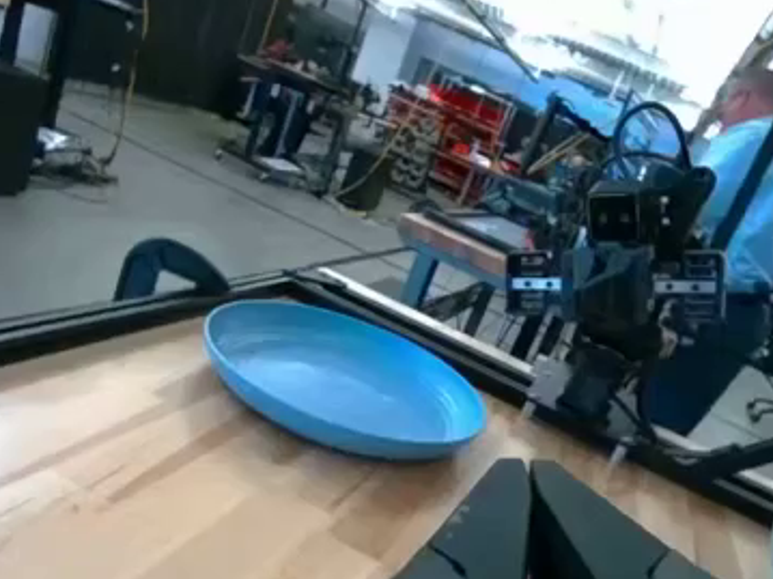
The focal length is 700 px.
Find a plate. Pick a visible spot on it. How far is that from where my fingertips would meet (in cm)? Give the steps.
Where the fingertips would meet: pixel (539, 495), depth ≈ 11.0 cm
Plate: pixel (343, 382), depth ≈ 65.0 cm
Ahead = object depth − fingertip depth = 65.0 − 11.0 = 54.0 cm
Right of the fingertips ≈ -13.2 cm
Down from the fingertips ≈ -1.1 cm
Straight-line distance = √(ahead² + right² + down²) = √(54.0² + (-13.2)² + (-1.1)²) = 55.6 cm
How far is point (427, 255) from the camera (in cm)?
166.0
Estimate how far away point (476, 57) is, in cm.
486.5
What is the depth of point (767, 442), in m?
0.729
